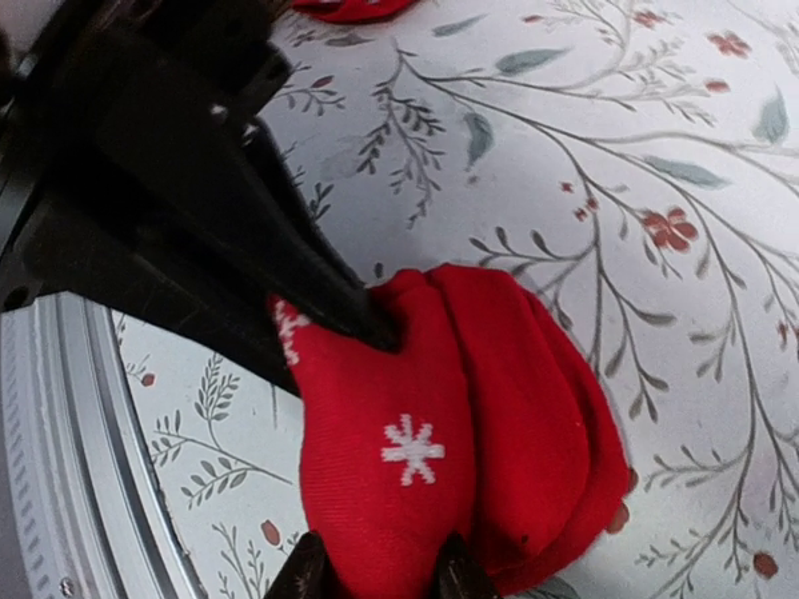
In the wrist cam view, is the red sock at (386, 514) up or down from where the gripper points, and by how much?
up: 1.0 inches

